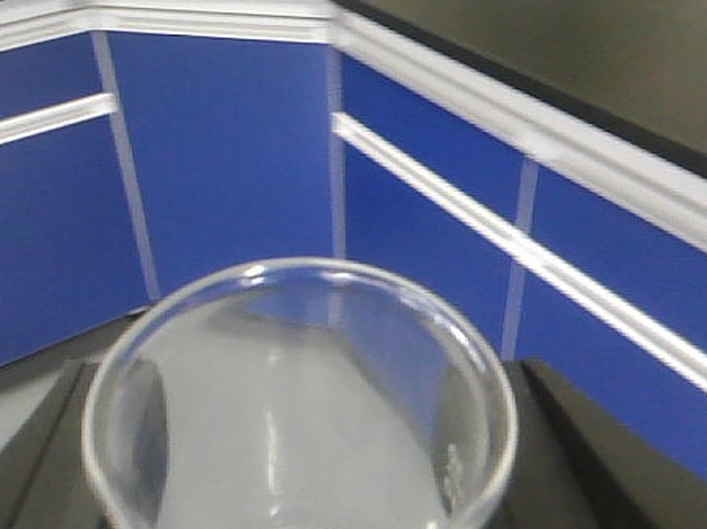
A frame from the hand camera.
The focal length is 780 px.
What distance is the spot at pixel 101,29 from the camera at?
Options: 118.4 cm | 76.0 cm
118.4 cm
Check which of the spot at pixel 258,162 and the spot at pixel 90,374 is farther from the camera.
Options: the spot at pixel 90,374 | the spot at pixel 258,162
the spot at pixel 258,162
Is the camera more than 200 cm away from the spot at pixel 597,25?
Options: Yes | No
No
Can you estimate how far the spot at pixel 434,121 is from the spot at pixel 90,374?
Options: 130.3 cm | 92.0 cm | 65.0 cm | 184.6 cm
92.0 cm
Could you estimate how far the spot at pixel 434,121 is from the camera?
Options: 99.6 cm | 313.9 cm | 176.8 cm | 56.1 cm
99.6 cm
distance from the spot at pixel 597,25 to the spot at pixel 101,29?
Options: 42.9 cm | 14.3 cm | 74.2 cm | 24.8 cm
74.2 cm
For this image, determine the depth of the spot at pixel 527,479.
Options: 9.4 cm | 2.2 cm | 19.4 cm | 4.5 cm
9.4 cm
